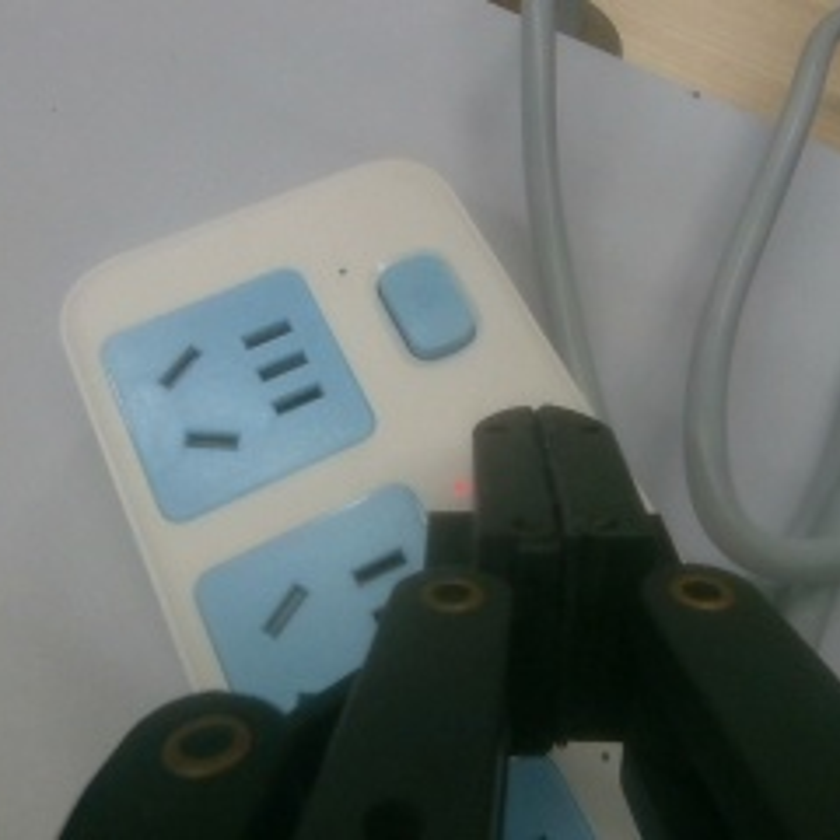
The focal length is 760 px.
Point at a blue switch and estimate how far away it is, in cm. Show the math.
Position in the image: (428, 306)
Edge pixels: (396, 321), (465, 287)
Apparent span = sqrt((465 - 396)^2 + (321 - 287)^2) = 77 px
Physical span: about 1.3 cm
Distance from the camera = focal length * physical span / apparent span = 760 * 1.3 / 77 = 12.8 cm
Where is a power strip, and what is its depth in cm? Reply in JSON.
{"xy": [253, 435], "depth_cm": 11.7}
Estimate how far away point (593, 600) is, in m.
0.08
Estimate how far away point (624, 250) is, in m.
0.17
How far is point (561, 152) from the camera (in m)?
0.18
